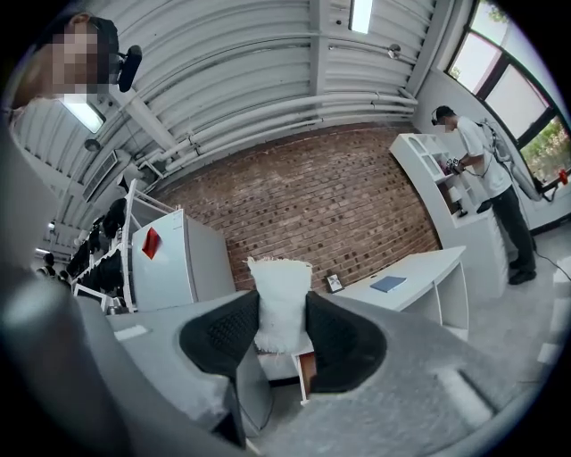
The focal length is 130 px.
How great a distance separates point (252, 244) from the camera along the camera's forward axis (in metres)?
1.20

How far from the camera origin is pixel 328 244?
113.4 cm

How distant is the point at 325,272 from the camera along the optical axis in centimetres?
107.5

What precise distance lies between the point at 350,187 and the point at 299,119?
0.97 m

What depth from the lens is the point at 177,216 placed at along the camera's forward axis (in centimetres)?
65.5

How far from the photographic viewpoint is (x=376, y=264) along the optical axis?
1038 millimetres

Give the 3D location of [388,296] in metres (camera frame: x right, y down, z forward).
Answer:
(0.542, 0.354, 0.535)

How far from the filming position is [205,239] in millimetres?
851

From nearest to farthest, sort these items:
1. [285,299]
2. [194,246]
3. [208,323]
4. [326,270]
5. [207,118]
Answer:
1. [208,323]
2. [285,299]
3. [194,246]
4. [326,270]
5. [207,118]

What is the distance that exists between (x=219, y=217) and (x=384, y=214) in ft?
5.49

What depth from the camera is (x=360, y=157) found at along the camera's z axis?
1323mm

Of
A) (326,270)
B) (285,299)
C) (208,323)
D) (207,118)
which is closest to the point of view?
(208,323)

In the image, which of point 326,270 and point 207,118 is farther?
point 207,118

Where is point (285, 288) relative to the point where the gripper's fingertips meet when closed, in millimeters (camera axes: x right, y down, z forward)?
(9, -8, -12)

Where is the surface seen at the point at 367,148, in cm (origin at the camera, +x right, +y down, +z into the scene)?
(104.1, -95.9, 134.9)

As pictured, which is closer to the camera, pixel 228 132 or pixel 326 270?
pixel 326 270

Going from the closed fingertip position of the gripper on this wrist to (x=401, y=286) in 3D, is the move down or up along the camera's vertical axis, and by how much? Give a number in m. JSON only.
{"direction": "down", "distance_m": 0.266}

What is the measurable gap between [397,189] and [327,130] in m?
1.11

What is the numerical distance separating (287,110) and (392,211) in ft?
5.22

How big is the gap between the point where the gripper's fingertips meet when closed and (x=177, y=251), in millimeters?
729

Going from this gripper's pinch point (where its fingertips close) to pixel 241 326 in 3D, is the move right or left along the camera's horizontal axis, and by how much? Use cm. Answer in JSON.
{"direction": "left", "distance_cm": 1.8}

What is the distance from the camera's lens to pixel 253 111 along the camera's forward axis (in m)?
1.09

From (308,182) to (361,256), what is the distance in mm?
865

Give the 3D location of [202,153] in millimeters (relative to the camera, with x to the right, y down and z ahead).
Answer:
(-900, -847, 1300)

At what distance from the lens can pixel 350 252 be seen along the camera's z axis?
3.590ft

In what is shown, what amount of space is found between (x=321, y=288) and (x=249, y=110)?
2.11 meters

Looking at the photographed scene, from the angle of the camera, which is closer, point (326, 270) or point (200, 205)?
point (326, 270)
